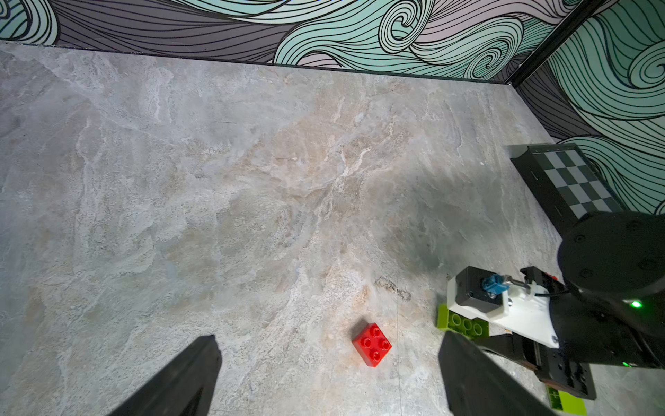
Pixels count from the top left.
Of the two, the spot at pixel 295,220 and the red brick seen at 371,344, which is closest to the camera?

red brick seen at 371,344

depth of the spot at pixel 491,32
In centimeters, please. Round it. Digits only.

60

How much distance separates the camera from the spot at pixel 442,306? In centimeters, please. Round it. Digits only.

33

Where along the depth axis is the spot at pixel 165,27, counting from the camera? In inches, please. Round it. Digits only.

16

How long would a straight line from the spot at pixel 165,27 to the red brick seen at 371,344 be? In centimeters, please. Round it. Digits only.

56

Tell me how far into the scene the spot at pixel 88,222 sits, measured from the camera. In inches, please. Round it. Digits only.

11

